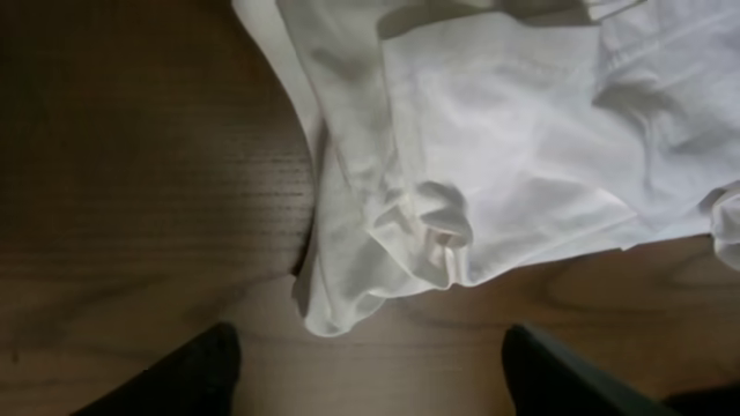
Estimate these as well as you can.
Lateral offset direction of the white cloth at [527, 146] relative to the TCP: left or right? Reply in plain English.
From the hand's current position, the white cloth at [527, 146] is to the right.
What advance is still needed to bring the fingertips level with the white cloth at [527, 146]? Reply in plain English.
For the fingertips to be even with the white cloth at [527, 146], the arm must advance 84 mm.
In this wrist-cam shot, should you move up or down to point straight at the white cloth at [527, 146]? Reply in plain English.
Going by the hand-eye camera, the hand must shift toward the white cloth at [527, 146] up.
